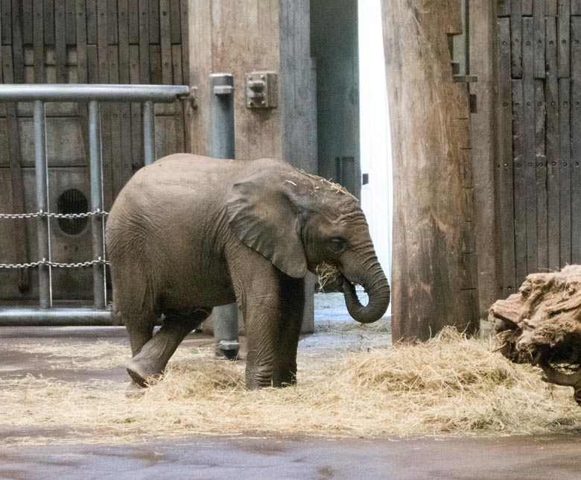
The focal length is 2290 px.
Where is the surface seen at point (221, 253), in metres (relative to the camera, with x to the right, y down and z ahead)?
(-0.43, 0.08, 14.23)

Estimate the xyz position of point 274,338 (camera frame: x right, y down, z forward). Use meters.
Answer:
(-0.10, 0.59, 13.79)

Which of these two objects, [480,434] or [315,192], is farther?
[315,192]

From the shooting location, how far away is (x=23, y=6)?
24781 mm

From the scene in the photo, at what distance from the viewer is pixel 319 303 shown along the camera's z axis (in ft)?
81.7

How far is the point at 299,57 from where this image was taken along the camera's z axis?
64.4 ft

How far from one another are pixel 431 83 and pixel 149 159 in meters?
5.04

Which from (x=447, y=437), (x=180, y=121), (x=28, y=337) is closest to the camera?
(x=447, y=437)

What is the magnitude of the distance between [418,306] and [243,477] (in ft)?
19.1

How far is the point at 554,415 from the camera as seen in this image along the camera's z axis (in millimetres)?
11844

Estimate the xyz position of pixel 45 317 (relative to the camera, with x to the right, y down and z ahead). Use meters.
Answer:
(-2.13, 0.67, 19.94)

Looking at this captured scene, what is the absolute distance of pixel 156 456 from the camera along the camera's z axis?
33.4 feet

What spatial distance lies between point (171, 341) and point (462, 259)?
2.01 meters

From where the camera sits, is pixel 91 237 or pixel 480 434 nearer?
pixel 480 434

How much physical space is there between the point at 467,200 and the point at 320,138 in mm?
12159

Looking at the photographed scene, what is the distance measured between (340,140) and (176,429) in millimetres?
15890

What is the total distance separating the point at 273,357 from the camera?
13.8 m

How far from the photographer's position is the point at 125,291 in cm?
1462

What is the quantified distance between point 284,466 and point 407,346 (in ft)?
14.8

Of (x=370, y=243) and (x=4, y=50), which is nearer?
(x=370, y=243)

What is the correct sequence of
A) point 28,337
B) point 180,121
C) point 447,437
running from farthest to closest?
point 180,121 → point 28,337 → point 447,437

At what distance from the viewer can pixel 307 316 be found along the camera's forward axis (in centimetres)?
2047

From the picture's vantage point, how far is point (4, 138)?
25.0 m
